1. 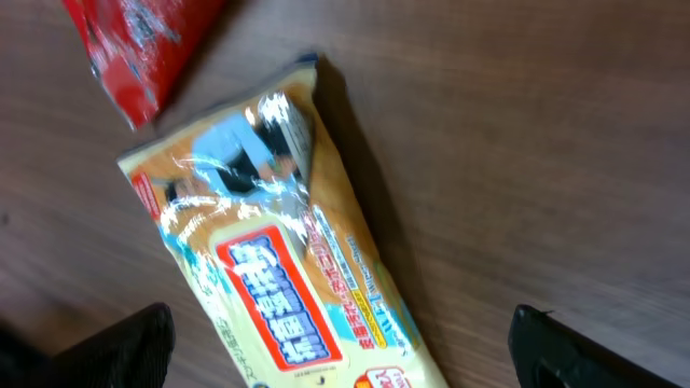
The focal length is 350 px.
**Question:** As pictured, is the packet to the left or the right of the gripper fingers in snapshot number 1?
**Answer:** left

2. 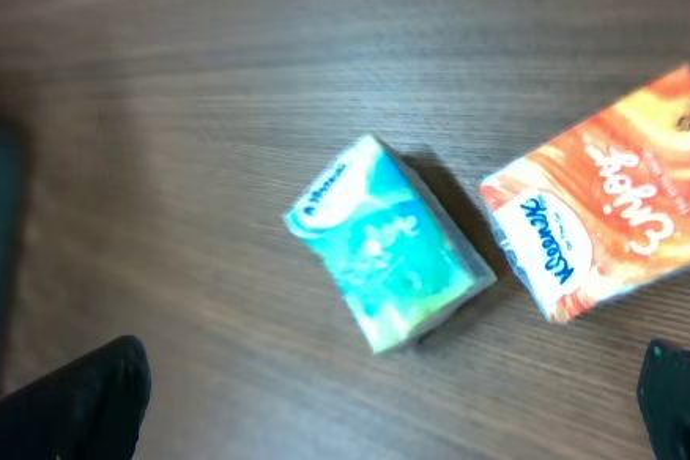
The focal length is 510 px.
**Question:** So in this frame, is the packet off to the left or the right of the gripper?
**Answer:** right

